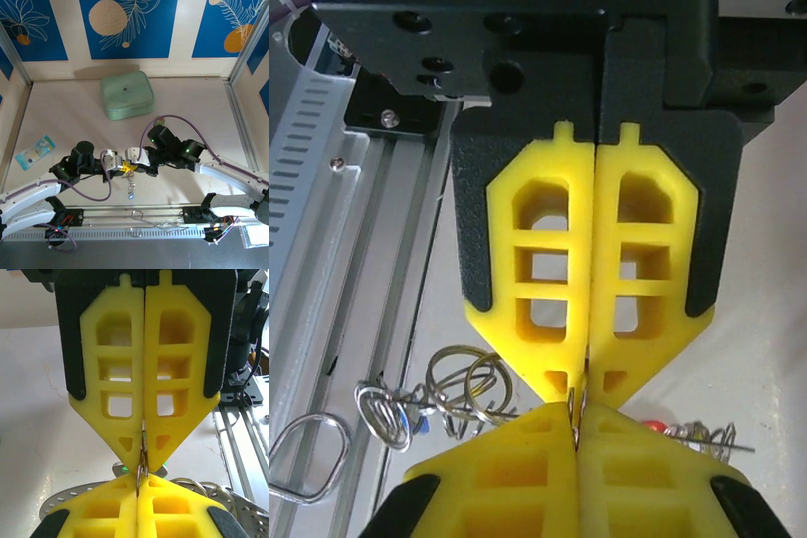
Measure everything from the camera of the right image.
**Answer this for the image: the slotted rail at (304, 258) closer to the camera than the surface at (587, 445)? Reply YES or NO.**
NO

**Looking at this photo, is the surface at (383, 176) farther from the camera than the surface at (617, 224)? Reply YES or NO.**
YES

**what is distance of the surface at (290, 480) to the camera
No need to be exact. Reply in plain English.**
Estimated at 25 cm.

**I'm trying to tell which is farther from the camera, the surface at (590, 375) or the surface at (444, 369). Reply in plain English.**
That would be the surface at (444, 369).

